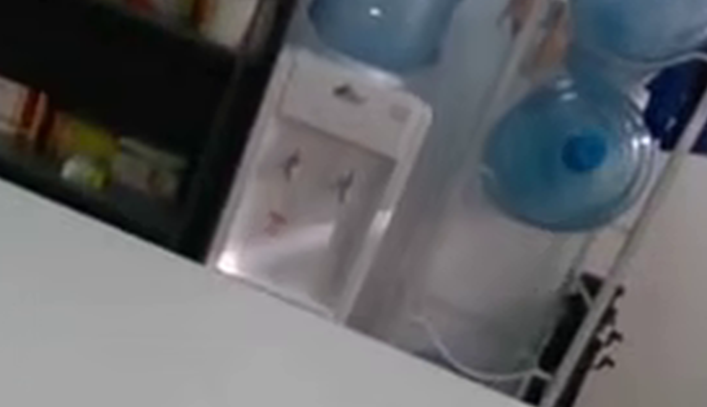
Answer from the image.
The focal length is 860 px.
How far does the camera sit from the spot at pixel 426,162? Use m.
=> 1.809 metres
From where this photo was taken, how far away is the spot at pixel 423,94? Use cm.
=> 180.2 centimetres
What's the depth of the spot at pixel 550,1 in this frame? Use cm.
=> 156.3 centimetres
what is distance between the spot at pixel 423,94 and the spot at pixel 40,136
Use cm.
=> 85.1 centimetres
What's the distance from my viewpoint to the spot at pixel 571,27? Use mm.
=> 1575 millimetres
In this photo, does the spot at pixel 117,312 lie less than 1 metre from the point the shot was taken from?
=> yes
